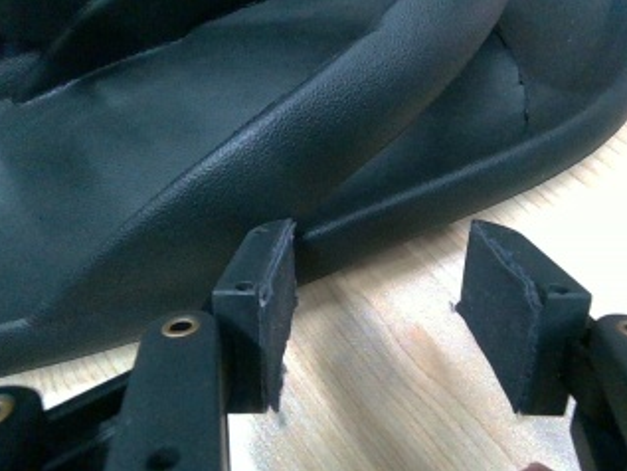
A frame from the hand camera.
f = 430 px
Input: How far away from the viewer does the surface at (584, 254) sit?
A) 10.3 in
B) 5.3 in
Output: B
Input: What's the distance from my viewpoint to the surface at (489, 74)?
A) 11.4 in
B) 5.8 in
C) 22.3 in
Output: B
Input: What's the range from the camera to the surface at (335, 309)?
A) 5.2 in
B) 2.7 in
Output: A
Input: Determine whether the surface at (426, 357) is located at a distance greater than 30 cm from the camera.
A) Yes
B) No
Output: B
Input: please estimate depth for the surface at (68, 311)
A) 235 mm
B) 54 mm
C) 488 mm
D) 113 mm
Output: D
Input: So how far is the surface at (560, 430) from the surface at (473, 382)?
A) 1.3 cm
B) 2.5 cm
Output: B
